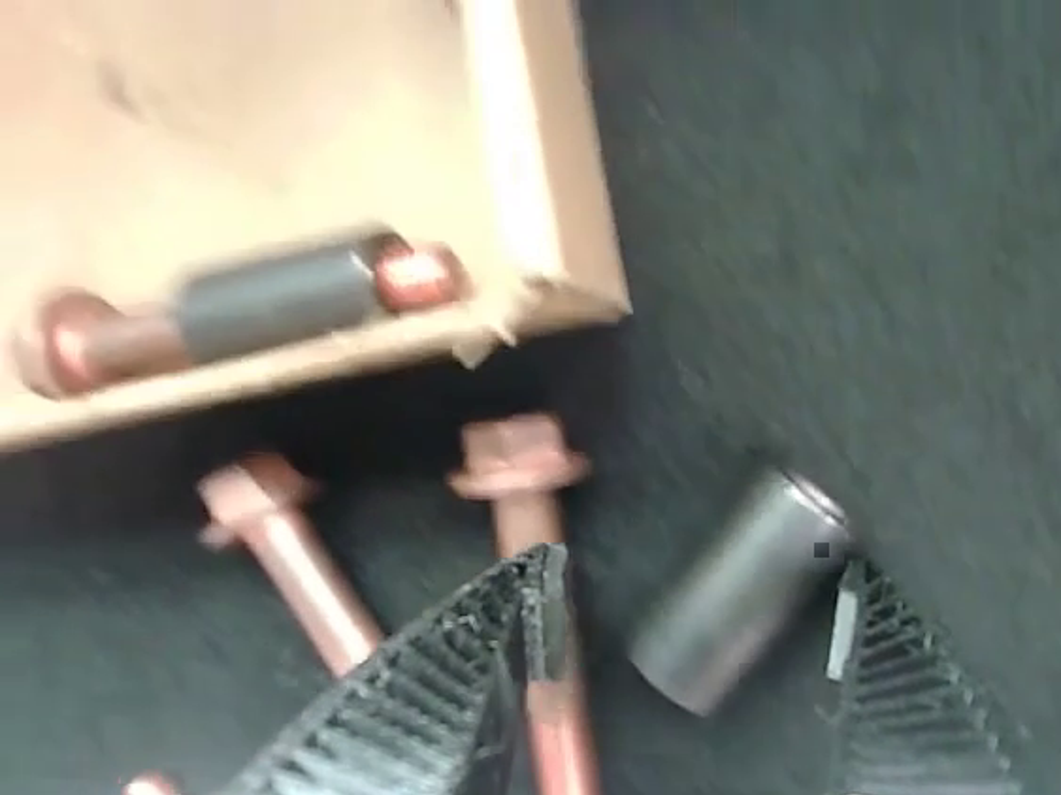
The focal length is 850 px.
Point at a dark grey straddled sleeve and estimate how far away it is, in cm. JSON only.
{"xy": [739, 588], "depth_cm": 12.4}
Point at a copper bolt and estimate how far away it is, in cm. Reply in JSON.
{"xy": [564, 752], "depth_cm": 13.1}
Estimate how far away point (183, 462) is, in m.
0.167
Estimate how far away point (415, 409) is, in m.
0.151
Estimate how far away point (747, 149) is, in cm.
13.2
